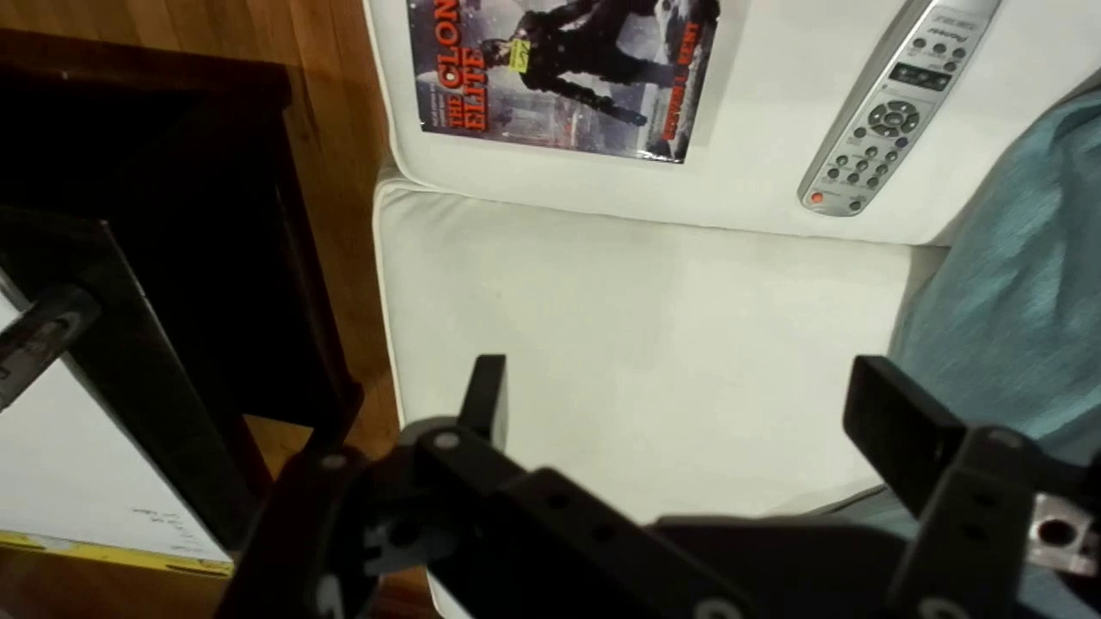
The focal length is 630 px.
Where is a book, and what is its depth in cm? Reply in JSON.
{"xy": [560, 74], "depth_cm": 37.1}
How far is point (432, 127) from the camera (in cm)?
40.5
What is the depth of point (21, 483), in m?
1.133
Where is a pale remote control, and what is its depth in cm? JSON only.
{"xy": [923, 54], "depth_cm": 35.9}
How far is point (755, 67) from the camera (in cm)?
38.6
